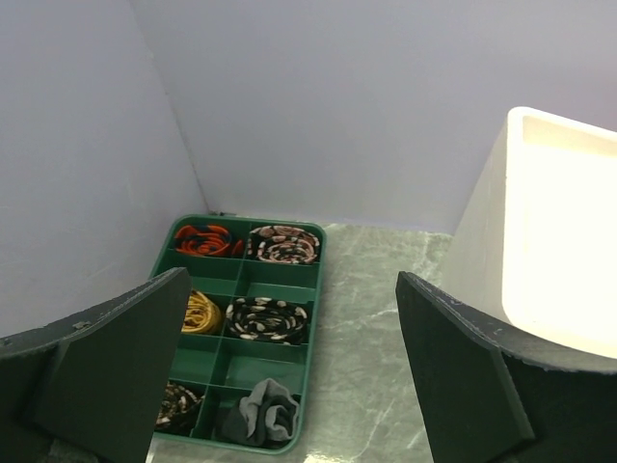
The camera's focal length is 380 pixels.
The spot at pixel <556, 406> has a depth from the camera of 2.2 inches.
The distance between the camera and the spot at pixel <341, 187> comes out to 24.2 inches.
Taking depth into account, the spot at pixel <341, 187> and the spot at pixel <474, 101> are 9.1 inches apart.
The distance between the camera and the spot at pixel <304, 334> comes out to 19.3 inches.
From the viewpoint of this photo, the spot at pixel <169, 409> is 16.6 inches away.
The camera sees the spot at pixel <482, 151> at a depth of 20.4 inches.
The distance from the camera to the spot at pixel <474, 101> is 18.2 inches.
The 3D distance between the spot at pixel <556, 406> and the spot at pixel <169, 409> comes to 17.7 inches.
